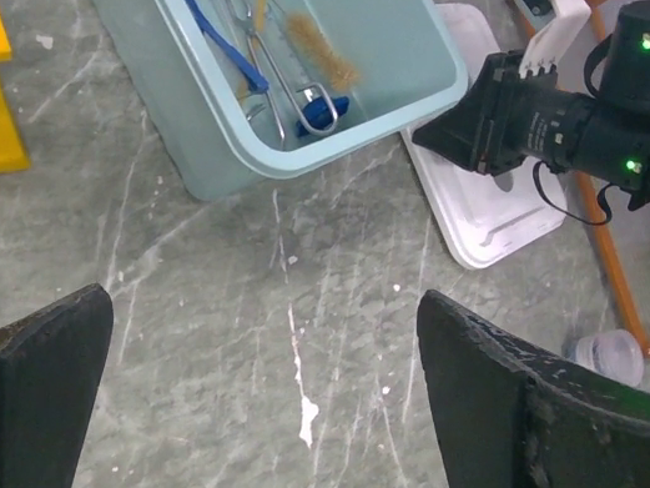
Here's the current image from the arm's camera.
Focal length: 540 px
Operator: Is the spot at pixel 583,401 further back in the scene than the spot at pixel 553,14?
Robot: No.
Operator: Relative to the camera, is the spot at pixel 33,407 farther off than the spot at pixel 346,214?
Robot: No.
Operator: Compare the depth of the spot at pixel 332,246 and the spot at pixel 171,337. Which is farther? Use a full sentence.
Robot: Between the spot at pixel 332,246 and the spot at pixel 171,337, the object deeper in the scene is the spot at pixel 332,246.
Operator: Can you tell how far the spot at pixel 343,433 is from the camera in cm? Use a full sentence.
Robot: Along the camera's viewing axis, the spot at pixel 343,433 is 45.0 centimetres out.
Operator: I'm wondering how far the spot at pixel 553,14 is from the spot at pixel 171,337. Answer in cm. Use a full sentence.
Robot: The distance of the spot at pixel 171,337 from the spot at pixel 553,14 is about 38.7 centimetres.
